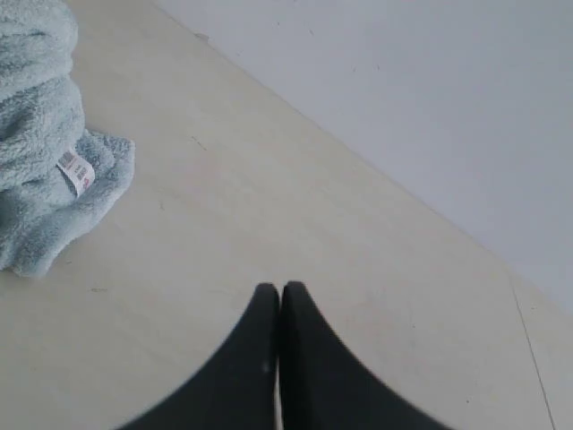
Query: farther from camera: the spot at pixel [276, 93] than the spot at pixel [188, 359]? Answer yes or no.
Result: yes
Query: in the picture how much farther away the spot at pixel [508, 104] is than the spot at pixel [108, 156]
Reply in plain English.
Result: The spot at pixel [508, 104] is more remote from the camera than the spot at pixel [108, 156] by 211 millimetres.
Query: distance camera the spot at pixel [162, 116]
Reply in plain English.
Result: The spot at pixel [162, 116] lies at roughly 444 millimetres from the camera.
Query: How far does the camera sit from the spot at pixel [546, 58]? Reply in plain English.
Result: The spot at pixel [546, 58] is at a depth of 534 millimetres.
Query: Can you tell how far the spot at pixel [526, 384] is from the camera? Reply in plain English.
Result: The z-distance from the camera to the spot at pixel [526, 384] is 465 millimetres.
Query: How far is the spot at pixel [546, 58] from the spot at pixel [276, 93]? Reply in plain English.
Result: The real-world distance between the spot at pixel [546, 58] and the spot at pixel [276, 93] is approximately 346 millimetres.
